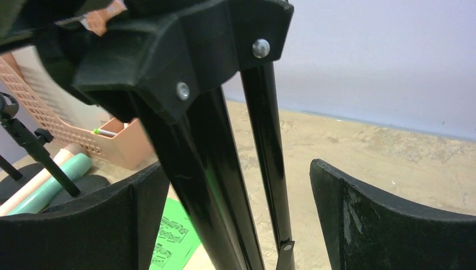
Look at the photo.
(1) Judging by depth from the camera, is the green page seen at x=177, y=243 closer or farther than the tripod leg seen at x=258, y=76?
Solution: Farther
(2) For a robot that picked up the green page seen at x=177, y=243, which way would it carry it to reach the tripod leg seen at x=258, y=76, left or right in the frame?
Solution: Right
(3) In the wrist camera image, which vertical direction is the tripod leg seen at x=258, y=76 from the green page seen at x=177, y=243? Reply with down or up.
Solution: Up
